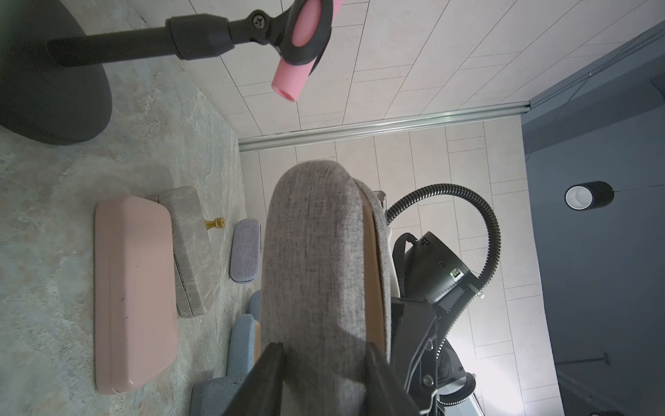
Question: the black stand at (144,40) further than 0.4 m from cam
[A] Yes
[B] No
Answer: [B] No

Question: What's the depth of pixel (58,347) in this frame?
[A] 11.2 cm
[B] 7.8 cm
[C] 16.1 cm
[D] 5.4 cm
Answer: [C] 16.1 cm

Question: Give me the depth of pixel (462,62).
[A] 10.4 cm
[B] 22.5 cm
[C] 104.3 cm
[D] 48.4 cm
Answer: [D] 48.4 cm

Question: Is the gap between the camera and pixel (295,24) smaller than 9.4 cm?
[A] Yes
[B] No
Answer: [B] No

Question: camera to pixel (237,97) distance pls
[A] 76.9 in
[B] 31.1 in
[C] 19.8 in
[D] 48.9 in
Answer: [C] 19.8 in

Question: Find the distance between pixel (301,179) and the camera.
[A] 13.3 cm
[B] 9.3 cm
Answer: [B] 9.3 cm

